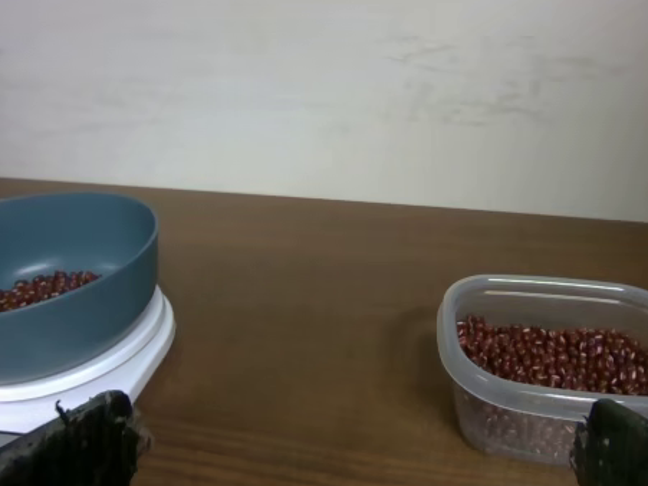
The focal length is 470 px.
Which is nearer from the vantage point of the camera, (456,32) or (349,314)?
(349,314)

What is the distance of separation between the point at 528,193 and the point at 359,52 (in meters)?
0.274

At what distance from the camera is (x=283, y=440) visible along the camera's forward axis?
297 mm

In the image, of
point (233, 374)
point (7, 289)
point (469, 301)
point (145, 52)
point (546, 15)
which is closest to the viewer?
point (469, 301)

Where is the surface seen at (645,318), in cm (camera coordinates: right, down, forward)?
(21.8, 5.1, 29.6)

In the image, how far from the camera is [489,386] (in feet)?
0.775

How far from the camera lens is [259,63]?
57.4 centimetres

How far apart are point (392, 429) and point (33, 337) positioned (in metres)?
0.219

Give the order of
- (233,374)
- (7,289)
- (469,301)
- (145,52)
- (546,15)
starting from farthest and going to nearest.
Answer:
(145,52) > (546,15) > (7,289) > (233,374) > (469,301)

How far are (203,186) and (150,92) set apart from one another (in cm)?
13.5

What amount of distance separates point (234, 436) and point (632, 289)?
0.931 feet

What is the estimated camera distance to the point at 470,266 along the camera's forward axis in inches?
18.92

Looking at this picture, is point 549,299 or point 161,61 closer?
point 549,299

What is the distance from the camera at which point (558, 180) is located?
566mm

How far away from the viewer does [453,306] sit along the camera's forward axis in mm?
297

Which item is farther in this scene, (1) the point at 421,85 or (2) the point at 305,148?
(2) the point at 305,148

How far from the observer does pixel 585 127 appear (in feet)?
1.739

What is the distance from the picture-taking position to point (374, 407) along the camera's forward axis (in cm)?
31.8

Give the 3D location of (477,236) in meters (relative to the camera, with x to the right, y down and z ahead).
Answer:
(0.183, -0.008, 0.540)

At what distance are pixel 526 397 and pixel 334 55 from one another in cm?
45.0

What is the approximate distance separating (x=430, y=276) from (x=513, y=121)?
231 mm

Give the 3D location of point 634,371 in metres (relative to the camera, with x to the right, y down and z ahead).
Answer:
(0.200, 0.083, 0.282)

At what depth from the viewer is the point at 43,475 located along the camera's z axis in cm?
7.2
